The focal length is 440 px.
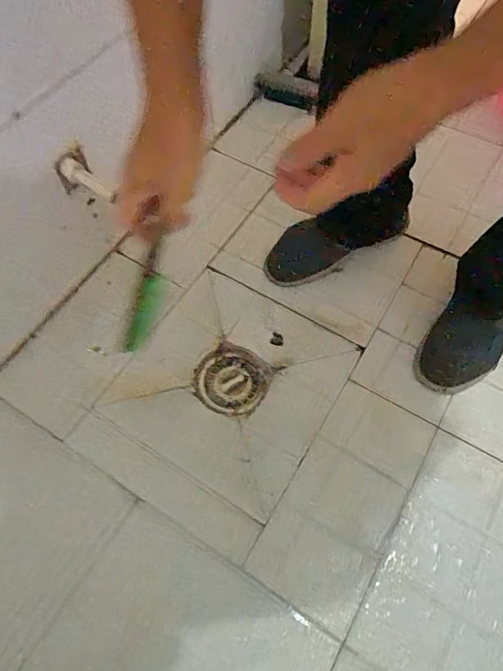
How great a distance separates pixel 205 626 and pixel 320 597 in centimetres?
14.4

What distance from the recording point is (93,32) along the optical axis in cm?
55.6

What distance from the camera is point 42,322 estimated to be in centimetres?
71.7

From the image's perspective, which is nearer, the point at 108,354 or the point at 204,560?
the point at 204,560

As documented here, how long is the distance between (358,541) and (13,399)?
564 millimetres

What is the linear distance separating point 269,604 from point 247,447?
0.645ft

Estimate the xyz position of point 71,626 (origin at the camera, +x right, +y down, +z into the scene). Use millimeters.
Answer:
(-221, 359, 541)

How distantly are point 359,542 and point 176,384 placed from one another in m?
0.342

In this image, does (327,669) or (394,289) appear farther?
(394,289)

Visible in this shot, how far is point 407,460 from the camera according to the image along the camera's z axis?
62.0cm

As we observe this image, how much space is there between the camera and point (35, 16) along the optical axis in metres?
0.496

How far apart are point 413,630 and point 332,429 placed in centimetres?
25.6

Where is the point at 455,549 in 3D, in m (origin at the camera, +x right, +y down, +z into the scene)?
(0.261, 0.273, 0.560)

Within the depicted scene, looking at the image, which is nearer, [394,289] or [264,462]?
[264,462]

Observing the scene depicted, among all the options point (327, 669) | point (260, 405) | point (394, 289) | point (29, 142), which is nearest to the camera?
point (327, 669)

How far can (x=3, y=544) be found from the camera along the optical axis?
66.7 centimetres

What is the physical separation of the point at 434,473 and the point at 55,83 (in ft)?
2.353

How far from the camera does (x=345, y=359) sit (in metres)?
0.698

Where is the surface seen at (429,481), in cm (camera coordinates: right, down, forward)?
(24.6, 20.2, 60.5)

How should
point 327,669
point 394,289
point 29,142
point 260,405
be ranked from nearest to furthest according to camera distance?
point 327,669, point 29,142, point 260,405, point 394,289

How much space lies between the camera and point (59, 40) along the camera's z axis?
0.532 metres

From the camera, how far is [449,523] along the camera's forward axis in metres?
0.574

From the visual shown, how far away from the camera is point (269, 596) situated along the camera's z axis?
0.538 m
